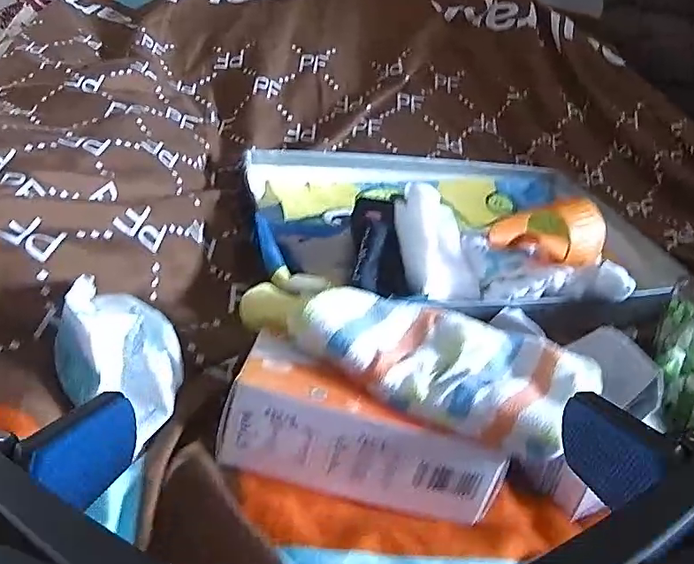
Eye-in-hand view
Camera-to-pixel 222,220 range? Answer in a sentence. From where the picture was taken, pixel 222,220 is about 49.9 cm away.
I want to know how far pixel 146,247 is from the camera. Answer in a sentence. Pixel 146,247 is at a depth of 38.7 cm.
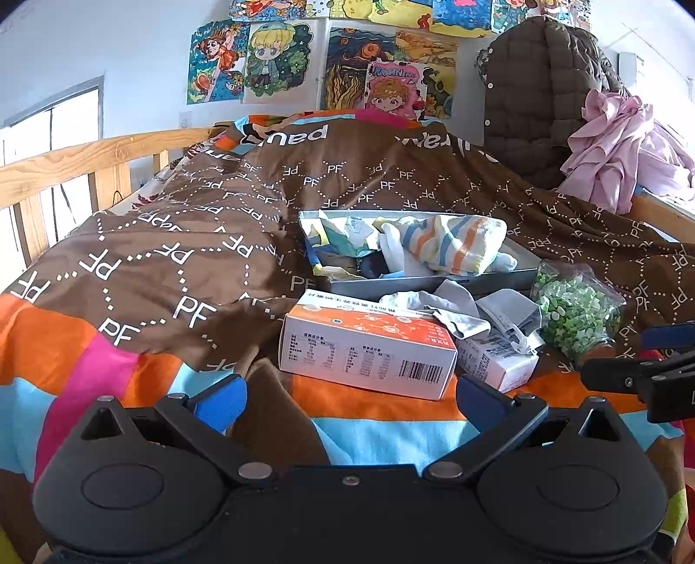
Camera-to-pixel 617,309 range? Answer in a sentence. From where the picture was taken, pixel 617,309 is about 30.1 cm away.
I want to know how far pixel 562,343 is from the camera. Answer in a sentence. Pixel 562,343 is at a depth of 32.0 cm.
